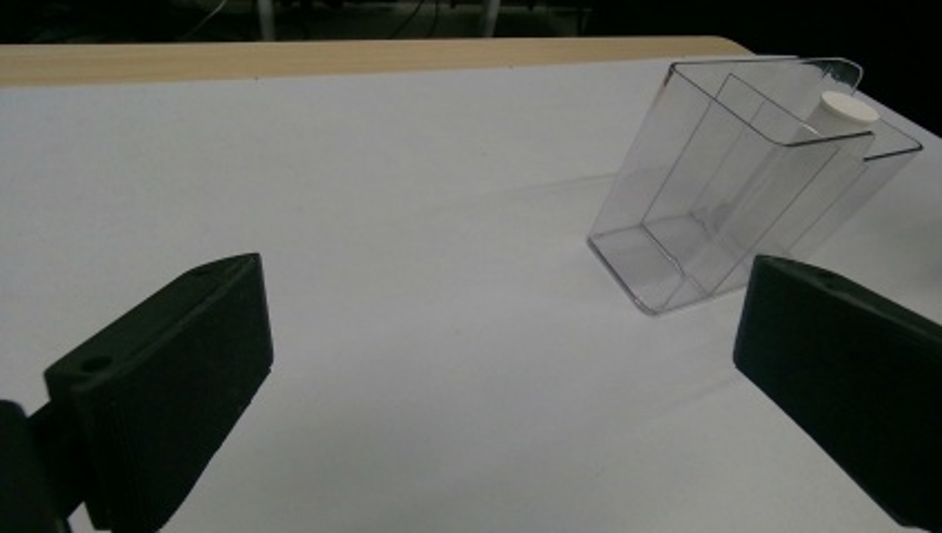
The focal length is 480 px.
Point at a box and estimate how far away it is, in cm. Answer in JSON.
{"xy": [743, 183], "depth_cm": 18.5}
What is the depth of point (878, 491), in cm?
6.8
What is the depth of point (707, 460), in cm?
19.3
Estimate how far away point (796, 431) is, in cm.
21.0
